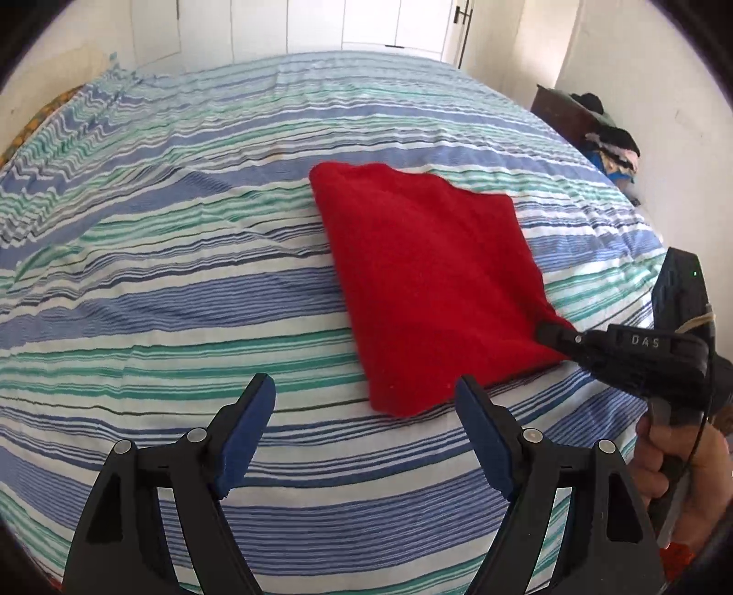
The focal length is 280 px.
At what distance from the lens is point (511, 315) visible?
0.708ft

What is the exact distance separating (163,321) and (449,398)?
23.4 cm

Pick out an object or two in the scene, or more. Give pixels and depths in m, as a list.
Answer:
- folded red garment [430,279]: 0.210 m
- striped bed [183,284]: 0.223 m

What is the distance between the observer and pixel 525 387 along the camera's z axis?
184mm

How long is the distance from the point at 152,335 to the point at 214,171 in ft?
0.795

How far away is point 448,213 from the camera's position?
0.254m

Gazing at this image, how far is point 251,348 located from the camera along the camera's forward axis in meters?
0.195

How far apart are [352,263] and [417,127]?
35.9 cm

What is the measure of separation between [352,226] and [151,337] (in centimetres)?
19.6

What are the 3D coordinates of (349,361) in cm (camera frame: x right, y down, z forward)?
(-0.9, 4.1, 19.4)

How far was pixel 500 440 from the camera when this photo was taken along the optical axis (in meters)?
0.073

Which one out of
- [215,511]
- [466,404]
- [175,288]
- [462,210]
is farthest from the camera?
[462,210]

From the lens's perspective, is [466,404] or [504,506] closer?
[466,404]

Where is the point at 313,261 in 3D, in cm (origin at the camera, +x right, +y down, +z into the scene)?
(-4.4, -3.6, 24.5)

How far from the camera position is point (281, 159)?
13.18 inches

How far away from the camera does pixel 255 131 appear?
0.392 m

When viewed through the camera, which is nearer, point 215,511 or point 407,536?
point 215,511

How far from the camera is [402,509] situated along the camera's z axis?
0.137 metres
